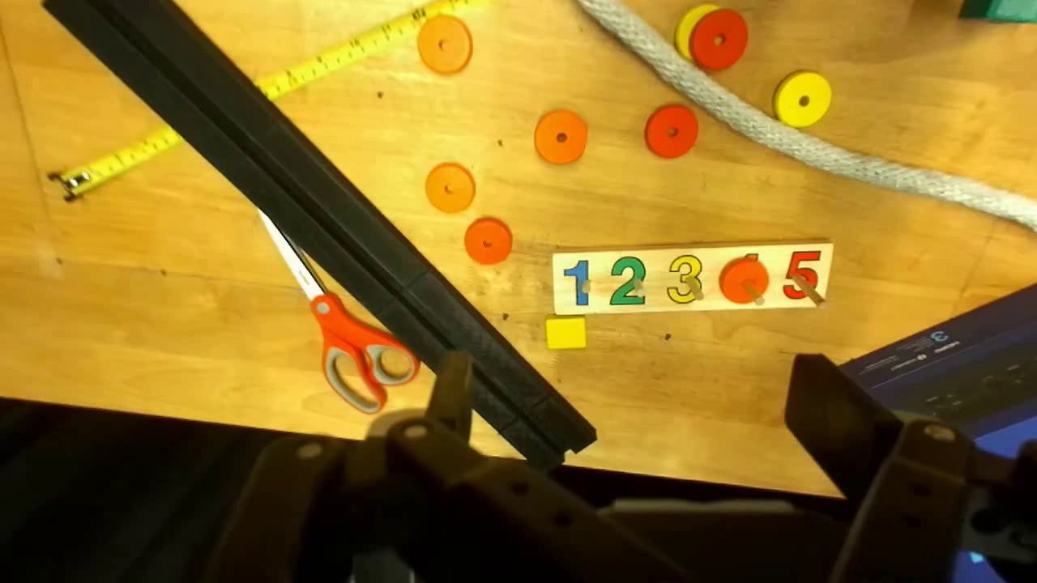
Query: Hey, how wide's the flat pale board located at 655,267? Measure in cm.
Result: 5.3 centimetres.
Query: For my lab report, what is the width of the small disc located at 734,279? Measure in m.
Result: 0.038 metres.
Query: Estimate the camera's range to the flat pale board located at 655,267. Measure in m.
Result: 0.465 metres.
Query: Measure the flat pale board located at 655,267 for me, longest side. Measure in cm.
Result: 21.4 centimetres.
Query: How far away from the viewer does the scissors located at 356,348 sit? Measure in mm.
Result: 504 millimetres.
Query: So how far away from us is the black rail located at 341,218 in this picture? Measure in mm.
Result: 455 millimetres.
